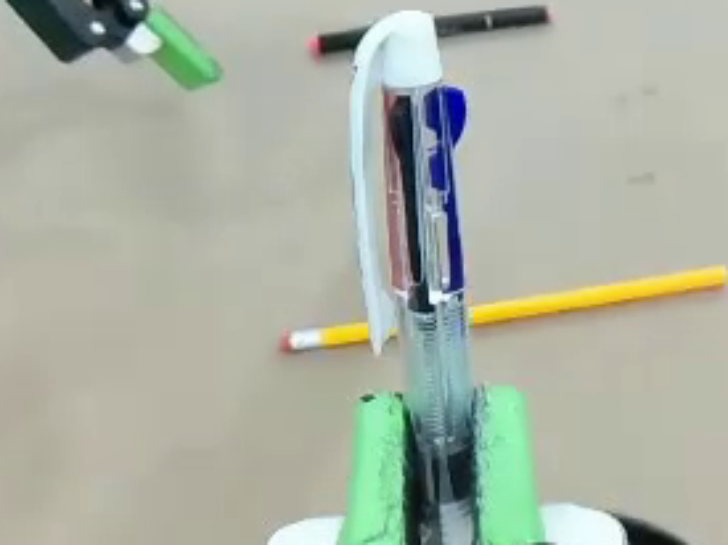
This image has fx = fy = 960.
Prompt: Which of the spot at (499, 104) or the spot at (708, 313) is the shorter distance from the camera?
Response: The spot at (708, 313)

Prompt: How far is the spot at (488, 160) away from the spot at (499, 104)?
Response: 38 millimeters

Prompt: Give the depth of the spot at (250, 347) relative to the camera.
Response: 408 millimeters

